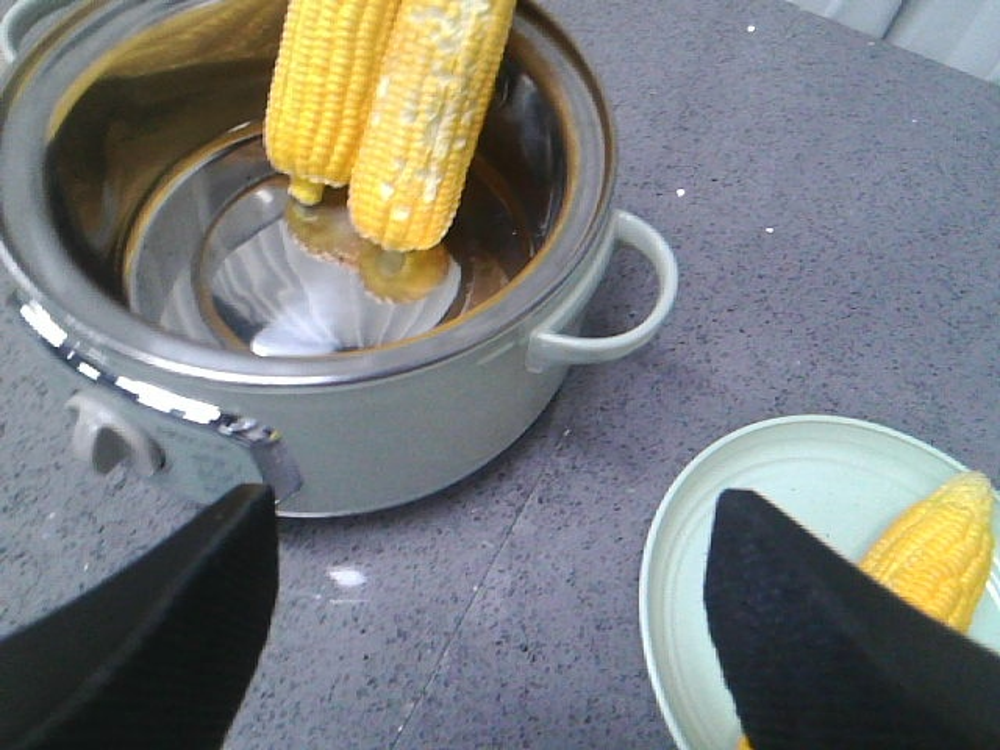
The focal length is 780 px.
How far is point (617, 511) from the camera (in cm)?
37.4
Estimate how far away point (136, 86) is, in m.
0.332
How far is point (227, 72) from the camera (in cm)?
36.2
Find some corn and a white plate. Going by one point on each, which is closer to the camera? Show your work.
Corn: at (446, 42), depth ≈ 31.2 cm
White plate: at (841, 475), depth ≈ 37.9 cm
Depths: 31.2 < 37.9
Answer: corn
